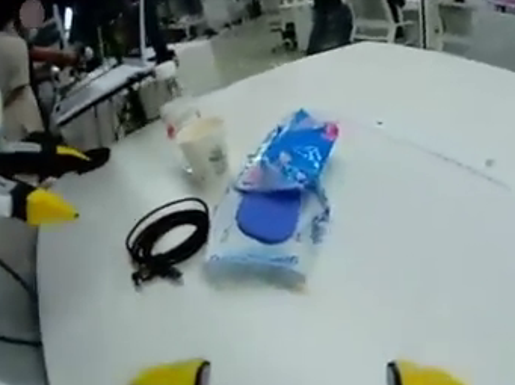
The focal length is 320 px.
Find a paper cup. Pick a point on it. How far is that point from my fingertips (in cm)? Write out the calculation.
Where the fingertips would meet: pixel (321, 353), depth ~ 12.8 cm
Paper cup: pixel (201, 138), depth ~ 38.8 cm
Forward = object depth - fingertip depth = 38.8 - 12.8 = 26.0 cm
Right of the fingertips ~ -13.3 cm
Down from the fingertips ~ -16.8 cm
Distance = sqrt(forward**2 + right**2 + down**2) = sqrt(26.0**2 + (-13.3)**2 + (-16.8)**2) = 33.7 cm
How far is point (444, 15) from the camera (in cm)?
180.1
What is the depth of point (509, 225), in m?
0.297
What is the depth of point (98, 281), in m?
0.338
